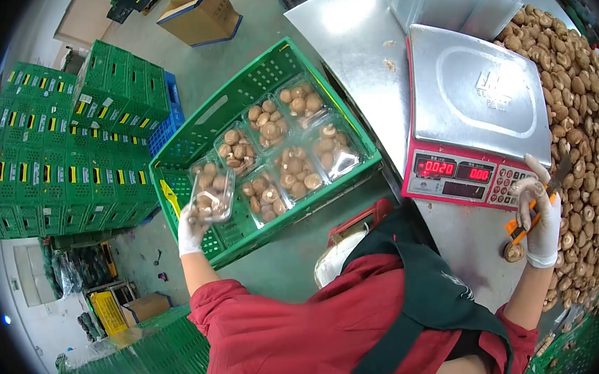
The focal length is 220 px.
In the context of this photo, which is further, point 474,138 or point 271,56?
point 271,56

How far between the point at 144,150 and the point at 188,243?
166.8cm

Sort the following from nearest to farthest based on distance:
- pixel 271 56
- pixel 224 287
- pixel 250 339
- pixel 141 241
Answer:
pixel 250 339
pixel 224 287
pixel 271 56
pixel 141 241

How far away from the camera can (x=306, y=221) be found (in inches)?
52.01

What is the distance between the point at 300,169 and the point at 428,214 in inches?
14.14

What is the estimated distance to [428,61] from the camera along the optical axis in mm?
257

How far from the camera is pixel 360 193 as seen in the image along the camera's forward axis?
1213 mm

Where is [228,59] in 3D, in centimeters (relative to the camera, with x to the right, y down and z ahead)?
(-60.4, -106.0, 152.8)

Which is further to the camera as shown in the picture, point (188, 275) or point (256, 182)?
point (256, 182)

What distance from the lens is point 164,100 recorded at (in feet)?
5.080

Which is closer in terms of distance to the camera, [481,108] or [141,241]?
[481,108]

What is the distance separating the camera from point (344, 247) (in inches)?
23.52

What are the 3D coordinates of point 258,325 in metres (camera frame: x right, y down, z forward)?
(-0.051, 0.166, 0.221)

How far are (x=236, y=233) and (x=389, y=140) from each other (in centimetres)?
59.5

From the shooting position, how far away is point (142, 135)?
154.1 cm

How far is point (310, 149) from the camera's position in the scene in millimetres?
611

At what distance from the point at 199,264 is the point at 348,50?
582 mm

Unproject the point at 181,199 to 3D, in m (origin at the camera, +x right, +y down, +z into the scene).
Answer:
(-0.428, 0.047, 0.706)

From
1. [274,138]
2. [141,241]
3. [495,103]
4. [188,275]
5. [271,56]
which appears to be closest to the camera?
[495,103]

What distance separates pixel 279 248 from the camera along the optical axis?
133.2cm

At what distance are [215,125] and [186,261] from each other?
44.5 centimetres

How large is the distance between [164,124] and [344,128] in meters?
1.677

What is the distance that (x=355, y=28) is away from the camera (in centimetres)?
39.6
